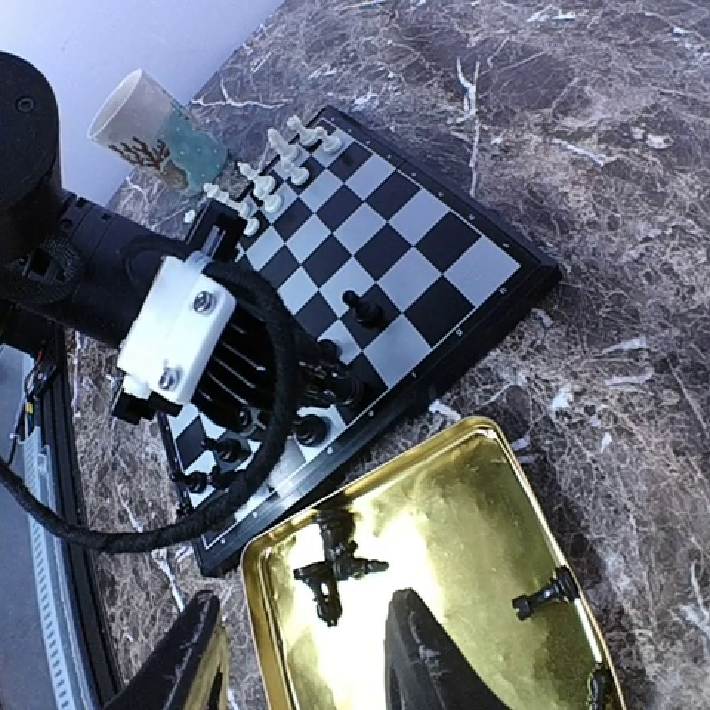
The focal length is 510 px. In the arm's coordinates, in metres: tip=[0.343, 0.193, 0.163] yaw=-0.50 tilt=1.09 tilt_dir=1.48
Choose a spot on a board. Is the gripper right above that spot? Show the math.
Board: at (373, 228)
Going straight down, the gripper lands at: (509, 599)
Error right in the image ≈ -0.046 m
Error up in the image ≈ 0.228 m
Image right, in the arm's axes = (cos(yaw), sin(yaw)) = (cos(-0.50), sin(-0.50)) = (0.878, -0.479)
Image up, in the arm's axes = (-sin(yaw), cos(yaw)) = (0.479, 0.878)
Move = error right * image right + error up * image up = -0.046 * (0.878, -0.479) + 0.228 * (0.479, 0.878) = (0.069, 0.222) m
Target = tip + move = (0.343, 0.193) + (0.069, 0.222) = (0.412, 0.415) m
Distance to move = sqrt(0.069^2 + 0.222^2) = 0.232 m
Lined up (within 0.02 m)? 0.232 >= 0.02, so no
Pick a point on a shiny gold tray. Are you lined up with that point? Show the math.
Shiny gold tray: at (450, 511)
Going straight down, the gripper lands at: (509, 599)
Error right in the image ≈ -0.026 m
Error up in the image ≈ 0.047 m
Image right, in the arm's axes = (cos(yaw), sin(yaw)) = (cos(-0.50), sin(-0.50)) = (0.878, -0.479)
Image up, in the arm's axes = (-sin(yaw), cos(yaw)) = (0.479, 0.878)
Move = error right * image right + error up * image up = -0.026 * (0.878, -0.479) + 0.047 * (0.479, 0.878) = (0.000, 0.054) m
Target = tip + move = (0.343, 0.193) + (0.000, 0.054) = (0.343, 0.247) m
Distance to move = sqrt(0.000^2 + 0.054^2) = 0.054 m
Lined up (within 0.02 m)? 0.054 >= 0.02, so no
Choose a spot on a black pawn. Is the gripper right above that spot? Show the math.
Black pawn: at (367, 311)
Going straight down, the gripper lands at: (509, 599)
Error right in the image ≈ -0.053 m
Error up in the image ≈ 0.162 m
Image right, in the arm's axes = (cos(yaw), sin(yaw)) = (cos(-0.50), sin(-0.50)) = (0.878, -0.479)
Image up, in the arm's axes = (-sin(yaw), cos(yaw)) = (0.479, 0.878)
Move = error right * image right + error up * image up = -0.053 * (0.878, -0.479) + 0.162 * (0.479, 0.878) = (0.031, 0.168) m
Target = tip + move = (0.343, 0.193) + (0.031, 0.168) = (0.374, 0.361) m
Distance to move = sqrt(0.031^2 + 0.168^2) = 0.171 m
Lined up (within 0.02 m)? 0.171 >= 0.02, so no
